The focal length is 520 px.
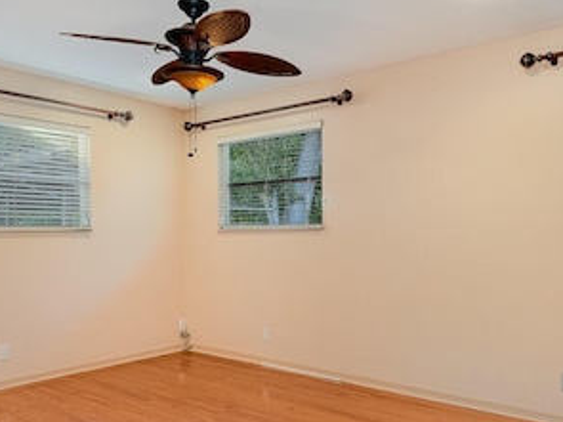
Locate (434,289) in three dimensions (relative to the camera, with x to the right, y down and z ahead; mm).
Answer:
(1172, 602, 3917)

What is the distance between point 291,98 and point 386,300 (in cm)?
206

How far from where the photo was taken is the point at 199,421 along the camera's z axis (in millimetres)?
3492

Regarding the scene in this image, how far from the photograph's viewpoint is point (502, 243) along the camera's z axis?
3.60 meters

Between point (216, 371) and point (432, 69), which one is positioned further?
point (216, 371)

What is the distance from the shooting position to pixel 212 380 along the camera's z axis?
447 cm

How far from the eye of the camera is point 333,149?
456 cm

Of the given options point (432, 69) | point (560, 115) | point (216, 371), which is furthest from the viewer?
point (216, 371)

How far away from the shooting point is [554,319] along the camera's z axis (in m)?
3.36

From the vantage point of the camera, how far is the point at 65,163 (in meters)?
4.79

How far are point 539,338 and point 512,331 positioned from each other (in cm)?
17

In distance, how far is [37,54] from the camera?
4.09 metres

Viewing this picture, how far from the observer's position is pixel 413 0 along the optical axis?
3098 millimetres

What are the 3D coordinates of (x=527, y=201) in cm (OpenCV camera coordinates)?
(168, -6, 350)

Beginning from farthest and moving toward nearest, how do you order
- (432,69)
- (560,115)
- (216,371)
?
(216,371), (432,69), (560,115)

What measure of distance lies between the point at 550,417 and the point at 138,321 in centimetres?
377

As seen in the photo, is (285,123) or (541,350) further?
(285,123)

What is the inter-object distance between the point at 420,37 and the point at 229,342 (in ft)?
11.1

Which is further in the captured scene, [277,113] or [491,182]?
[277,113]

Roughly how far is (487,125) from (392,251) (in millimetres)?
1198

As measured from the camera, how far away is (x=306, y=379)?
4528mm

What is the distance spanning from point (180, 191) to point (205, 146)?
1.92 ft

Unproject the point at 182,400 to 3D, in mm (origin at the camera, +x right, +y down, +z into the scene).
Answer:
(-753, 1450, 3950)
